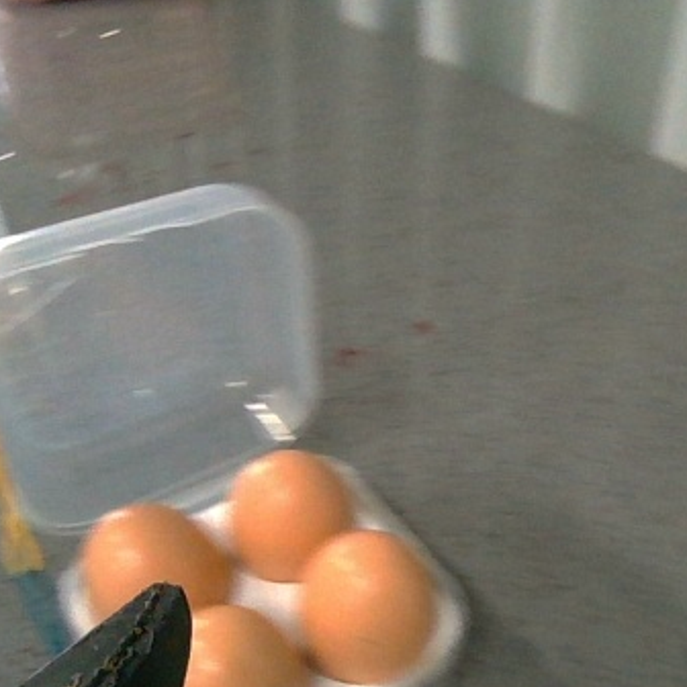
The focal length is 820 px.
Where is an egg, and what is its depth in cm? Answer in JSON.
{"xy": [367, 587], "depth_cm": 22.7}
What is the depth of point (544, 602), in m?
0.30
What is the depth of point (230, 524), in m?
0.26
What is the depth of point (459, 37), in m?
0.75
